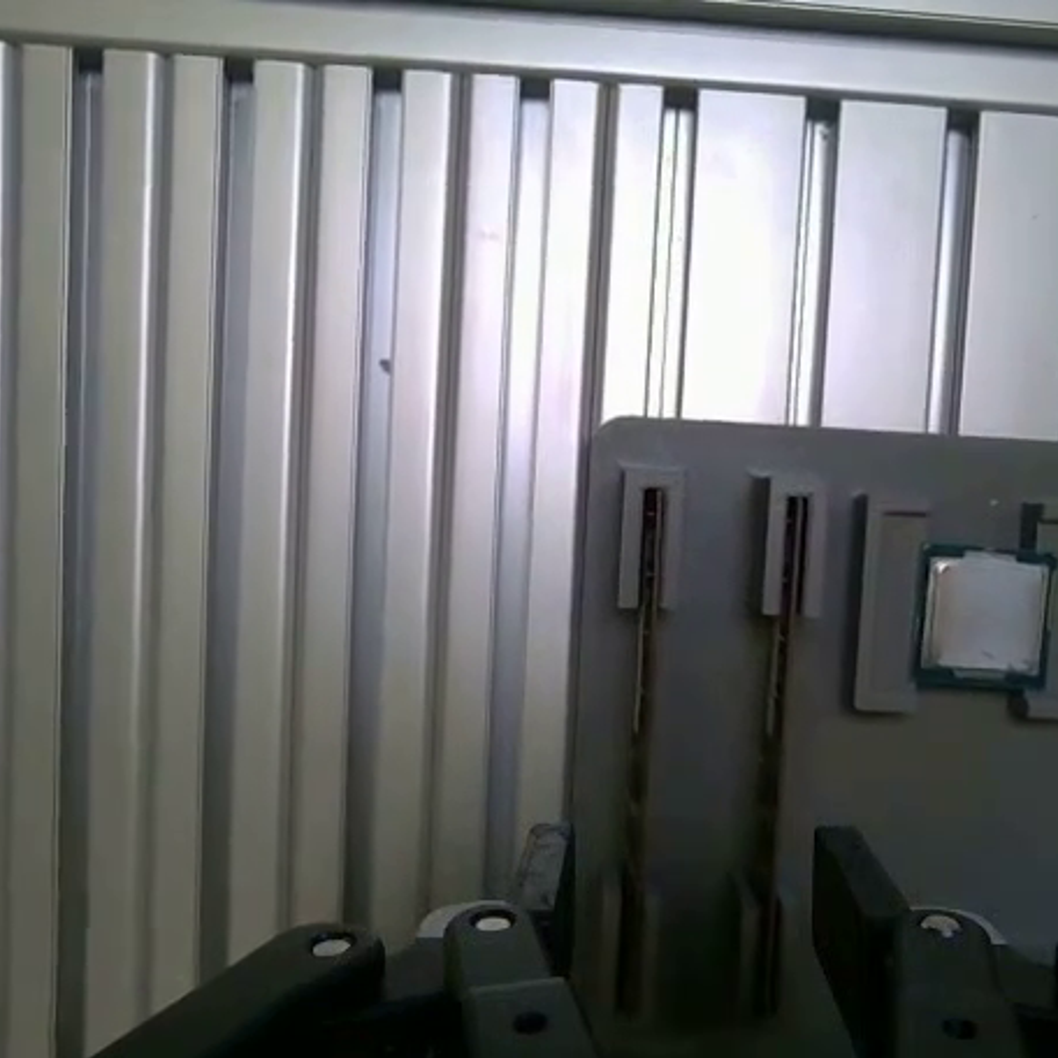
### Poking the grey plastic holder tray seen at (x=1003, y=806) so it moves toward the image's vertical centre line: left or right side?
right

### Would the grey plastic holder tray seen at (x=1003, y=806) be in the half of this photo touching the neighbouring image if the neighbour went on the right?
yes

### With col = 1 - int(2 * x / width), which index would the square silver processor chip seen at (x=987, y=597) get, column 1 or column 0?
column 0

